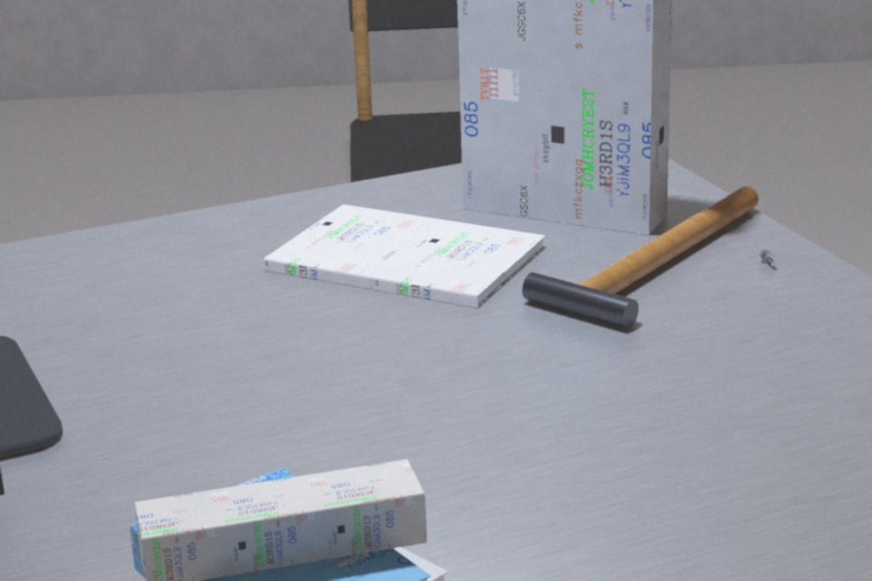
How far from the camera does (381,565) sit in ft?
3.57

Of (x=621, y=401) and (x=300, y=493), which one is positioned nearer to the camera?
(x=300, y=493)

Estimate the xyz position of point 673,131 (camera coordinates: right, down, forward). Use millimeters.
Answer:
(638, -428, 4584)

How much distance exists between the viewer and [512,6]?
1696mm

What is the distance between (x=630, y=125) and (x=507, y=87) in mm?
135

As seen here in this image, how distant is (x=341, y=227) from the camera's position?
1.74 m

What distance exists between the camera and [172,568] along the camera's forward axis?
106.8 centimetres

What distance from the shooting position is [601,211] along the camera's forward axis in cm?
174.0

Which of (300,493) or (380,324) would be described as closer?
(300,493)

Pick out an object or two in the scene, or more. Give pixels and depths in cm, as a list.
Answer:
- box (281, 523): 107.5 cm

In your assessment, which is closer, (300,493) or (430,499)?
(300,493)

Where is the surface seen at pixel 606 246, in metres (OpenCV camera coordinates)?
(0.170, -0.044, 1.705)

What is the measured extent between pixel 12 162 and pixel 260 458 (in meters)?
3.38

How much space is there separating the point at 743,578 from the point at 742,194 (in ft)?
2.21

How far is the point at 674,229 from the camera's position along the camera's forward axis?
167.3 centimetres

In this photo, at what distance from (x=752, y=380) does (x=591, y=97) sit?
395 mm

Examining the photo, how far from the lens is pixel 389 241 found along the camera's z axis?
170.4 centimetres

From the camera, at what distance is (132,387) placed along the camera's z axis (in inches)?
57.26
